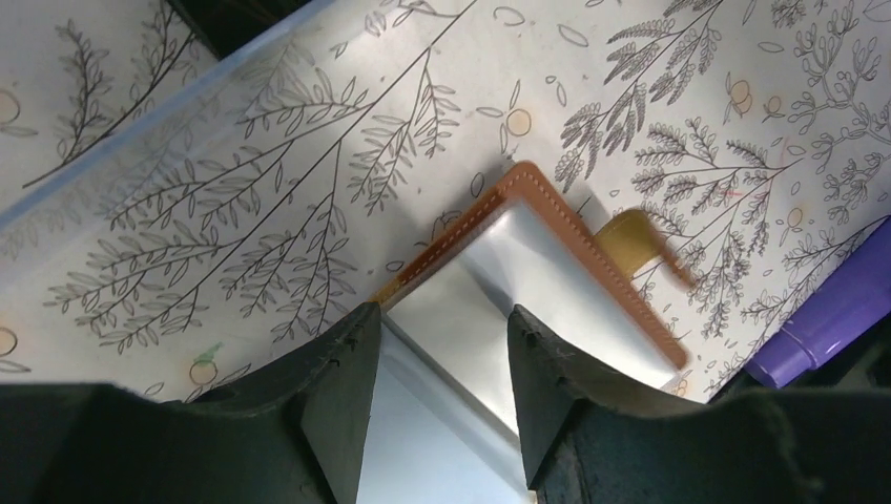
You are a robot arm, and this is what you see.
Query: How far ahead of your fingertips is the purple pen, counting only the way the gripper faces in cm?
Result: 4.2 centimetres
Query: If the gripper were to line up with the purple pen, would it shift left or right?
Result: right
